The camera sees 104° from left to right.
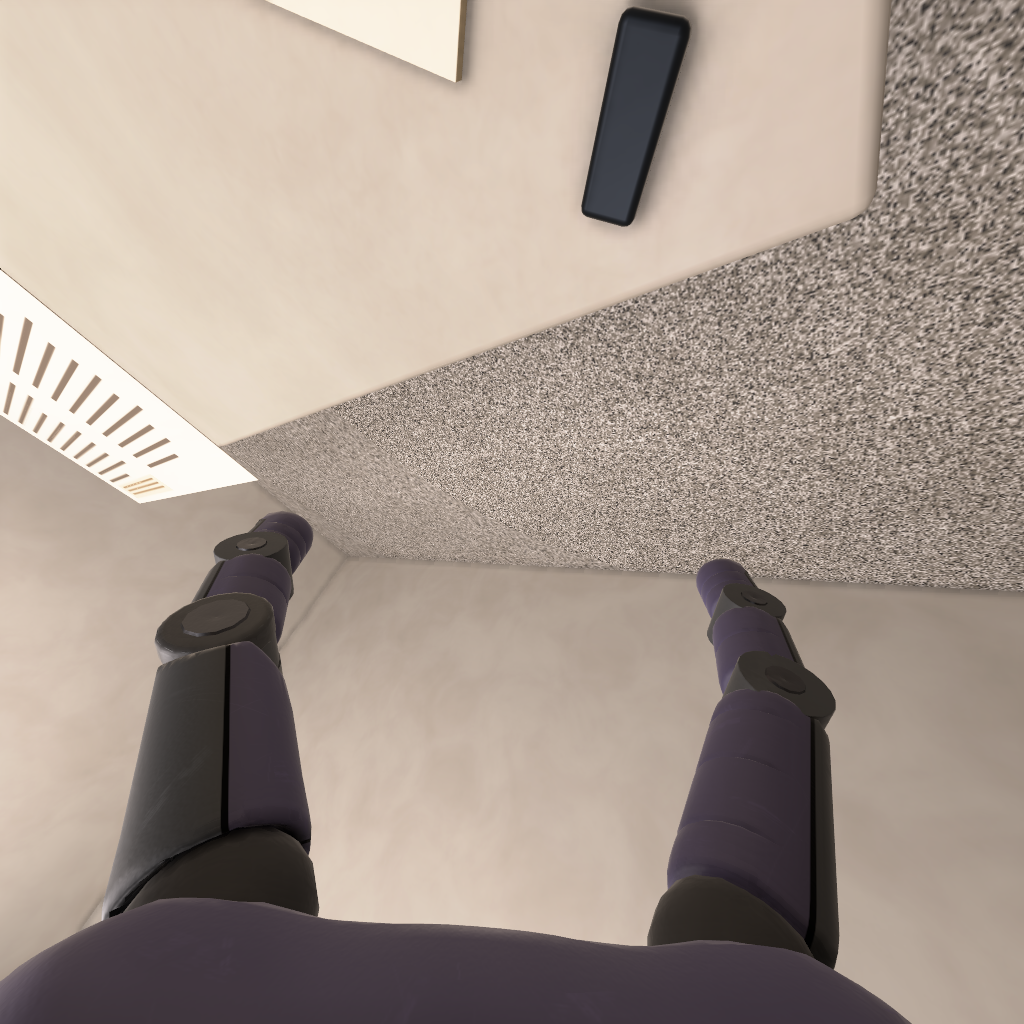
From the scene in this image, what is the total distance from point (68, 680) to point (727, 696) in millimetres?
3842

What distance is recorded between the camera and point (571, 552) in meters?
2.367

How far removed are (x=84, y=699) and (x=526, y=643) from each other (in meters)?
2.869

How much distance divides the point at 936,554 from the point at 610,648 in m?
1.323

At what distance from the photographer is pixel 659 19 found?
0.259 m

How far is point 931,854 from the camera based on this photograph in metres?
1.151

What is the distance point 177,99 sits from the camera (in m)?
0.428

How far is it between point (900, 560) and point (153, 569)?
4275 millimetres

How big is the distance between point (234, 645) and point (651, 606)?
220.7 centimetres

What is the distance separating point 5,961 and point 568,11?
4.576 metres

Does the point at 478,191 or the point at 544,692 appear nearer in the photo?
the point at 478,191

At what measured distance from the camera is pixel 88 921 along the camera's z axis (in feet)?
8.156

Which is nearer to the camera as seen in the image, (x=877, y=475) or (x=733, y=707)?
(x=733, y=707)

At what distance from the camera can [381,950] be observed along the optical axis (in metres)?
0.034

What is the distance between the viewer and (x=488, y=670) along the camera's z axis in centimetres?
229.9

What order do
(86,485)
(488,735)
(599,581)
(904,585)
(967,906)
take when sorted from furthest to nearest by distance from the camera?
(86,485)
(599,581)
(488,735)
(904,585)
(967,906)

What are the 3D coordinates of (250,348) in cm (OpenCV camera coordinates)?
(-47.7, -29.8, 71.7)

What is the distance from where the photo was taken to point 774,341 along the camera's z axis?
1100mm

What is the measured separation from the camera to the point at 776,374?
3.821ft

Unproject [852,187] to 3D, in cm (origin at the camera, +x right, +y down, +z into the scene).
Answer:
(25.8, -24.6, 29.8)

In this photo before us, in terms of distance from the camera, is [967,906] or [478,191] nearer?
[478,191]

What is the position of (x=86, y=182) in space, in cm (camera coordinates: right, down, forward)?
(-60.8, -47.0, 56.1)

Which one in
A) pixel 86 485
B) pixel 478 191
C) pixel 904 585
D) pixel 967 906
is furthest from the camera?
pixel 86 485
